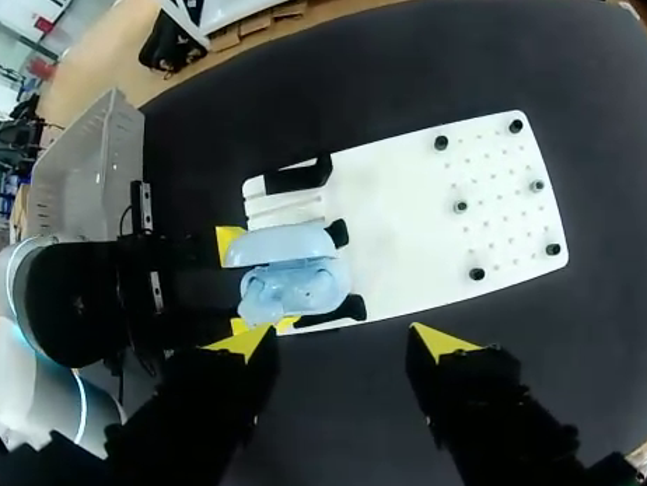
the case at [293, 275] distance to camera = 12.8cm
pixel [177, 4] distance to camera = 95.3cm
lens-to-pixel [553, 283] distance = 21.5cm
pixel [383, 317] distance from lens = 25.4cm
